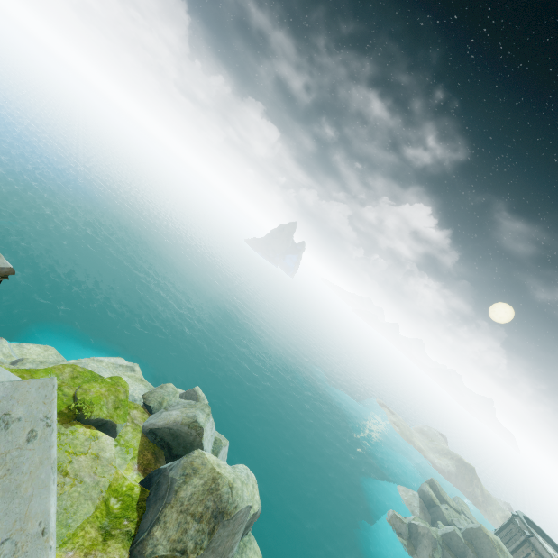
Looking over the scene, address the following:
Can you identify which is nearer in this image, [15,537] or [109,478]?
[15,537]

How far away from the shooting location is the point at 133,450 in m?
15.7

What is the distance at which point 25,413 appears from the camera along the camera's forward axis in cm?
193

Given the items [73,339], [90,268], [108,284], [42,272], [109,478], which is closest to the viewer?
[109,478]

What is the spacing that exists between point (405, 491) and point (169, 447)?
4938 cm

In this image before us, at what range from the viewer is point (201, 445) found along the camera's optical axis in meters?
16.9

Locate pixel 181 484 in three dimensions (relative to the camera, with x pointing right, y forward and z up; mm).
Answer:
(-4311, 12825, -9149)

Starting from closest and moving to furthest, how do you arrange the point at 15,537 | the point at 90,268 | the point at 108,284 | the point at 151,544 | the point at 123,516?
the point at 15,537, the point at 151,544, the point at 123,516, the point at 108,284, the point at 90,268

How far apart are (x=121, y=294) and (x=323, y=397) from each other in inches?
2129

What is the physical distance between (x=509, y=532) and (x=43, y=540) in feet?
212

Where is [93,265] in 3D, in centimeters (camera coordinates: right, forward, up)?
(-3531, 5521, 244)

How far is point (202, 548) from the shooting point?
36.9ft

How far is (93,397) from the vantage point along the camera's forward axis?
14.8 metres

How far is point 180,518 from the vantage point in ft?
38.8

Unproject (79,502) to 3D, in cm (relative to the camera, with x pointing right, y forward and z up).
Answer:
(-779, 1135, -878)

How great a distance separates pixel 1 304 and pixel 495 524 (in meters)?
108

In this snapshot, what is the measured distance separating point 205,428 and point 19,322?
26459 mm

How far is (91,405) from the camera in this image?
1430cm

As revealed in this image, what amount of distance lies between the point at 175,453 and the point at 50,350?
47.3ft

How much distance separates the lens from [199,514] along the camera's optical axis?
1210 centimetres

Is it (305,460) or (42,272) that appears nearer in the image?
(42,272)

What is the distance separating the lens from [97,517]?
1142cm
